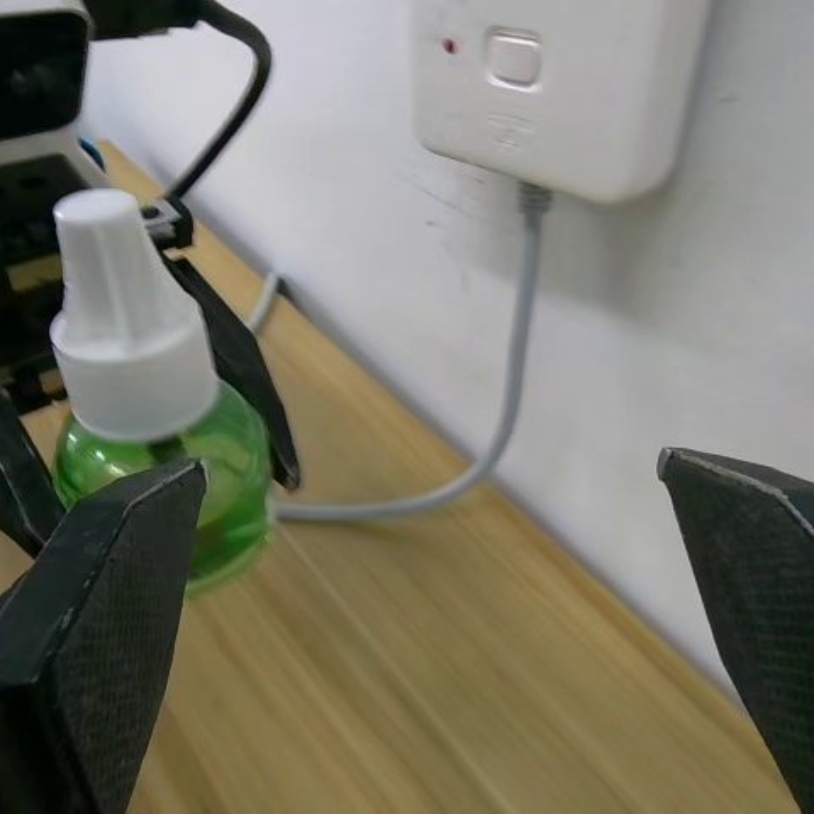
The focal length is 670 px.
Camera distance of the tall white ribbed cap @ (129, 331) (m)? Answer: Looks like 0.114 m.
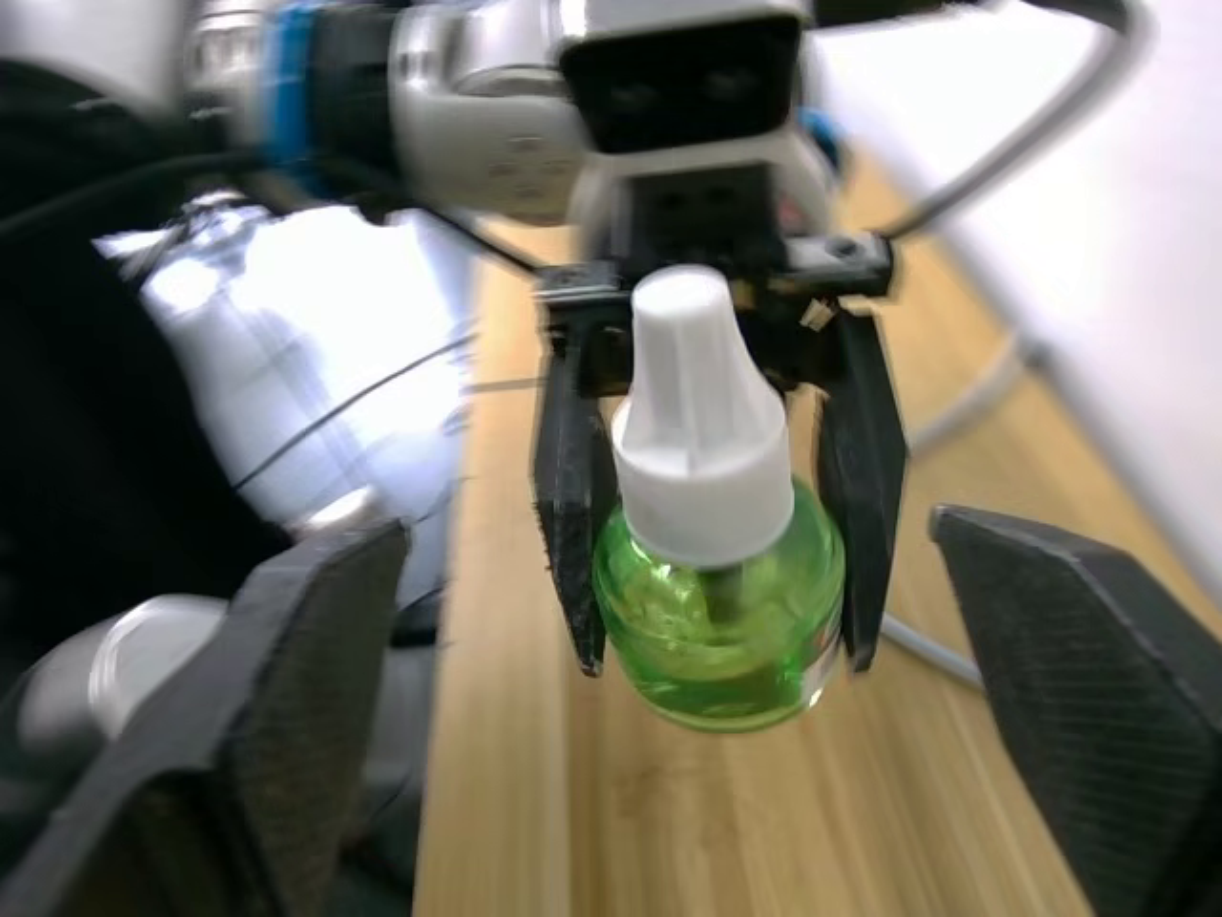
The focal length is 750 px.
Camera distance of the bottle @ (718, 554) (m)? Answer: Looks like 0.109 m.
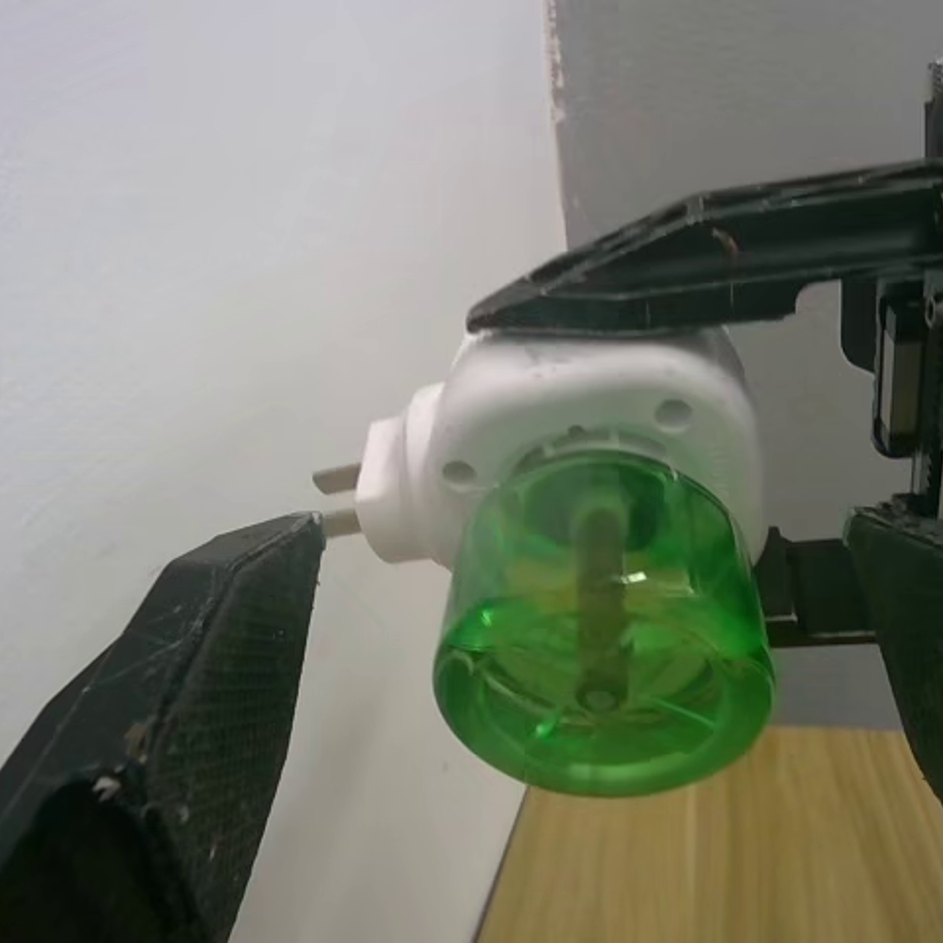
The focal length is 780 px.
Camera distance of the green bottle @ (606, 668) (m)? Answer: Looks like 0.093 m.
